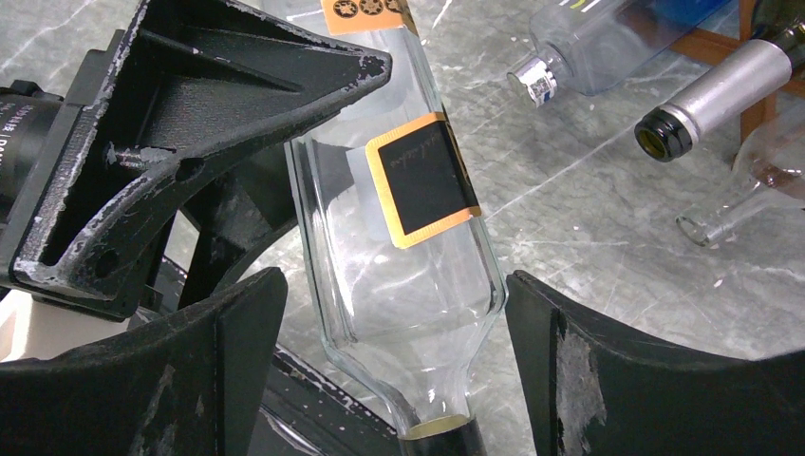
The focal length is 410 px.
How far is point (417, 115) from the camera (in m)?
0.15
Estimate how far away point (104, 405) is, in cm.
6.3
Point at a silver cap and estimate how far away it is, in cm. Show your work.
Pixel: (532, 81)
Edges: (522, 63), (546, 101)
Apparent size = sqrt((546 - 522)^2 + (101 - 63)^2) = 45 px
Real size ≈ 3.2 cm
Distance from the camera = focal length * real size / apparent size = 410 * 3.2 / 45 = 29.2 cm
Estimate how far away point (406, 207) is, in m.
0.14
